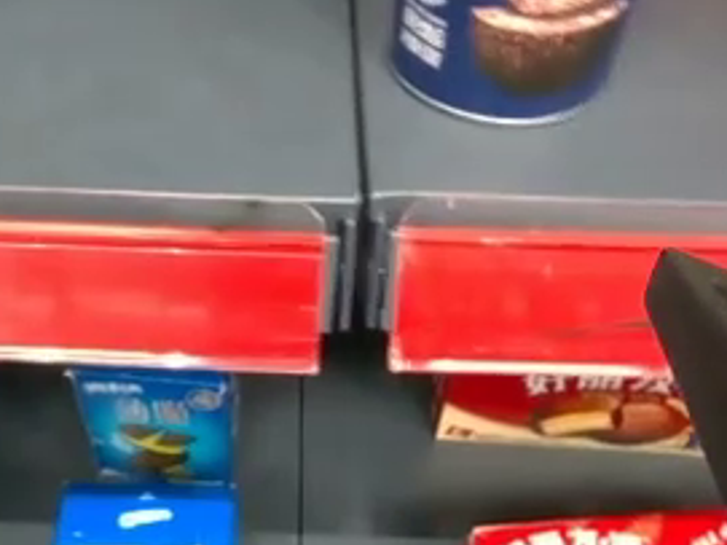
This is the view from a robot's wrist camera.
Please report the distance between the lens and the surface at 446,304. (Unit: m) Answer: roughly 0.238 m
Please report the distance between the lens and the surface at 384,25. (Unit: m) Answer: roughly 0.283 m
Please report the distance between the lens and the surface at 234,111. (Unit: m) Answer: roughly 0.251 m
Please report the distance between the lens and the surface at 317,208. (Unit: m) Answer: roughly 0.233 m
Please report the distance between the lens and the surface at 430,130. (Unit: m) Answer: roughly 0.252 m
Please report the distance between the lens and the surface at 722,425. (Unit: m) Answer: roughly 0.111 m
